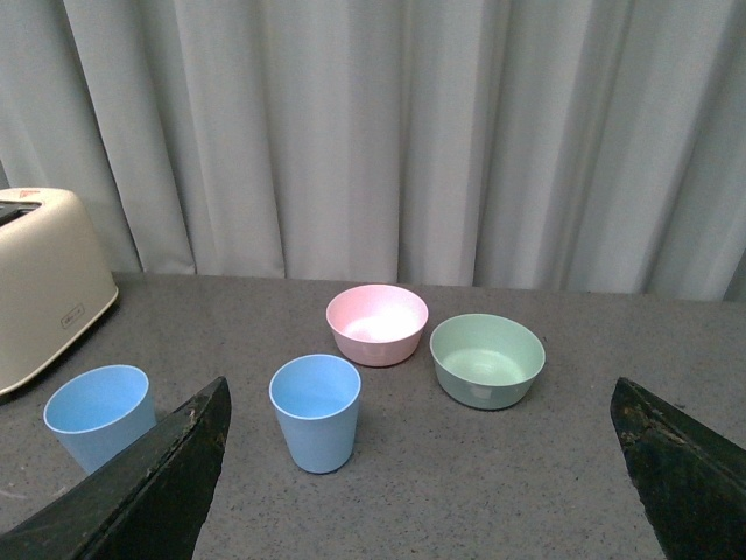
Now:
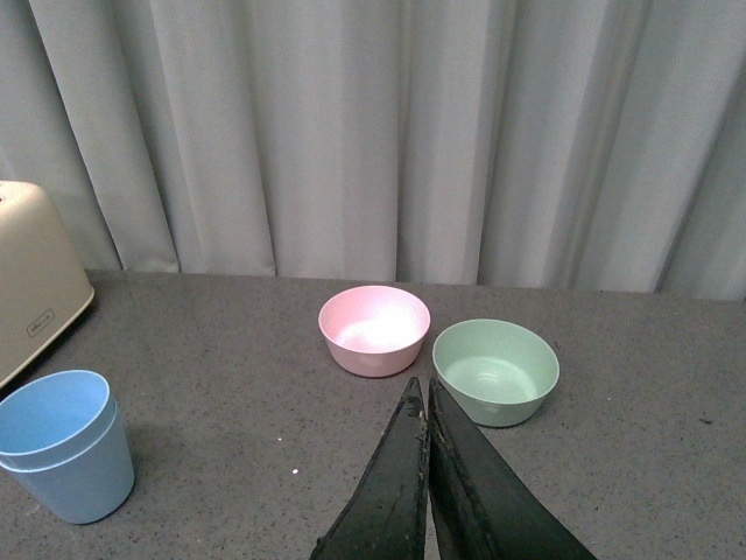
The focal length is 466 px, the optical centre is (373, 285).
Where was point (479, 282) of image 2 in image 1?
[475, 284]
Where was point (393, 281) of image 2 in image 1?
[395, 282]
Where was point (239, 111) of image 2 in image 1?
[255, 125]
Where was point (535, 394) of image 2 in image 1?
[522, 378]
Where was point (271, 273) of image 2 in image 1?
[281, 275]
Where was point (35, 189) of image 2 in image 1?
[70, 196]
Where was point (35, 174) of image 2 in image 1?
[67, 181]
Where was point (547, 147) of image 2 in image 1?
[536, 158]
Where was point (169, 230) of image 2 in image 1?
[187, 234]
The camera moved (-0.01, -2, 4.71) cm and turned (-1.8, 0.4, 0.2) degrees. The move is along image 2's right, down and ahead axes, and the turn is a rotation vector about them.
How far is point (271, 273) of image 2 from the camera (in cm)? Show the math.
In image 1: (281, 275)
Lens distortion: small
With the camera's turn undone = (281, 275) rotated by (1.8, -0.4, -0.2) degrees = (277, 261)
Parallax in y = 261 - 273 = -12 px
Pixels from centre = 261 - 285 = -24 px
Depth = (focal length * move down - pixels from centre * move ahead) / parallax = (466 * (-2) - (-24) * 4.71) / (-12) = (-932 - (-113.04)) / (-12) = -818.96 / (-12) = 68.2 cm
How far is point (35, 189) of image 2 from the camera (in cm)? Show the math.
In image 1: (70, 196)
Lens distortion: small
With the camera's turn undone = (70, 196) rotated by (1.8, -0.4, -0.2) degrees = (63, 181)
Parallax in x = 63 - 35 = 28 px
Pixels from centre = 63 - 373 = -310 px
Depth = (focal length * move right - pixels from centre * move ahead) / parallax = (466 * (-0.01) - (-310) * 4.71) / 28 = (-4.66 - (-1460.1)) / 28 = 1455.44 / 28 = 52.0 cm
